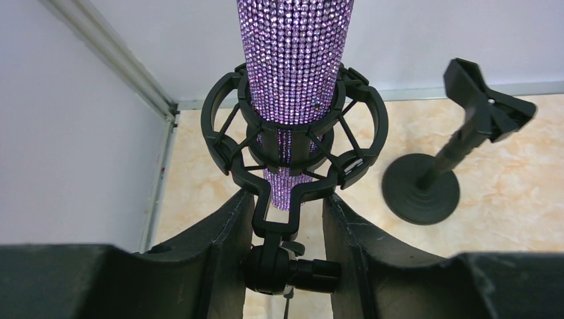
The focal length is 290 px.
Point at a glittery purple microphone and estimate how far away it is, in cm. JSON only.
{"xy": [292, 29], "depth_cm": 9.1}
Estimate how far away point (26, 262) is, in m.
0.033
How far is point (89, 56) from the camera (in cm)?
40.9
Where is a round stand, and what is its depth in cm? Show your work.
Position in the image: (423, 206)
Edge pixels: (390, 166), (450, 214)
Size in pixels = sqrt((450 - 390)**2 + (214 - 166)**2) = 77 px
Actual size ~ 10.6 cm
Depth = focal length * actual size / size in pixels = 290 * 10.6 / 77 = 39.9 cm
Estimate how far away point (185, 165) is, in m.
0.507
